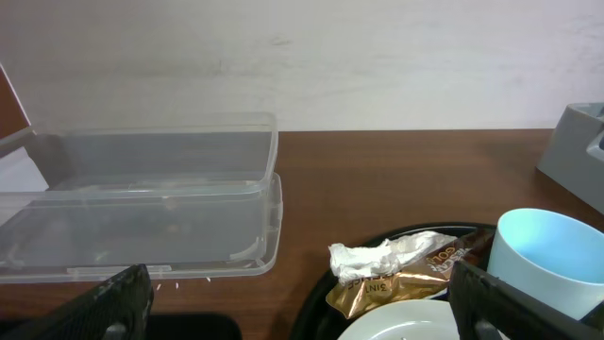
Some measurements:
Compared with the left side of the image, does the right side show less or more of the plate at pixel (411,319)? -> more
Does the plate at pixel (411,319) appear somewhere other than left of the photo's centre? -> yes
